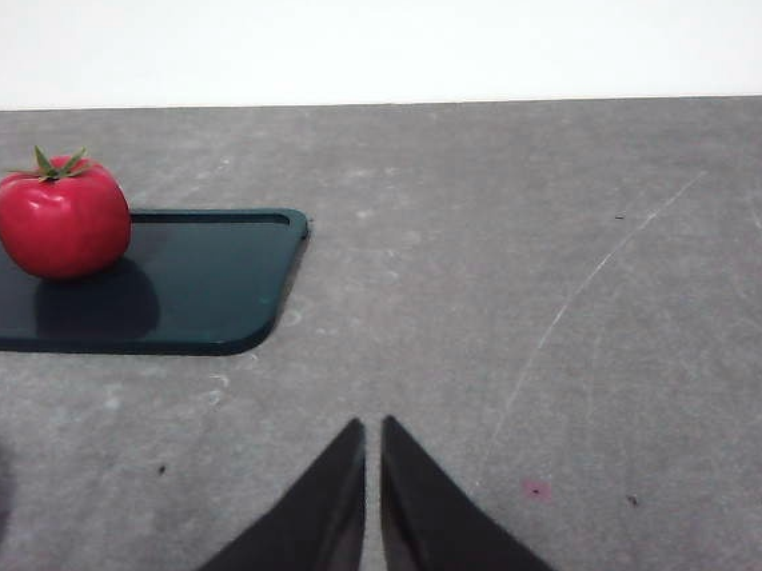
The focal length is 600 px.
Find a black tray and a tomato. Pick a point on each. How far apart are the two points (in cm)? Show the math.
Black tray: pixel (196, 287), depth ≈ 37.4 cm
Tomato: pixel (60, 214), depth ≈ 35.0 cm
Offset in the image plane ≈ 8.3 cm
Depth offset = 37.4 - 35.0 = 2.4 cm
Distance = √(offset in the image plane² + depth offset²) = √(8.3² + 2.4²) = 8.6 cm
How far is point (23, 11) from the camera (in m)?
0.656
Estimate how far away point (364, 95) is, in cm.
67.9
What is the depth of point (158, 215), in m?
0.458
